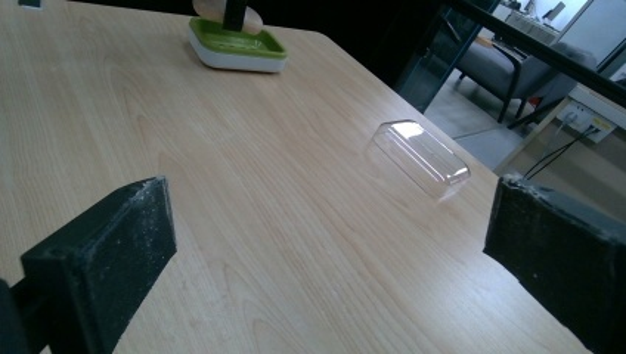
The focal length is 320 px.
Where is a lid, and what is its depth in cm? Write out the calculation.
Location: (420, 158)
Endpoints: (387, 122), (452, 185)
Apparent span = sqrt((452 - 387)^2 + (185 - 122)^2) = 91 px
Physical span ≈ 12.5 cm
Distance = focal length * physical span / apparent span = 320 * 12.5 / 91 = 44.0 cm
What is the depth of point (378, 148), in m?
0.447
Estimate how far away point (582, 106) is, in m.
1.205
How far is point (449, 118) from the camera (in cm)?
257.2
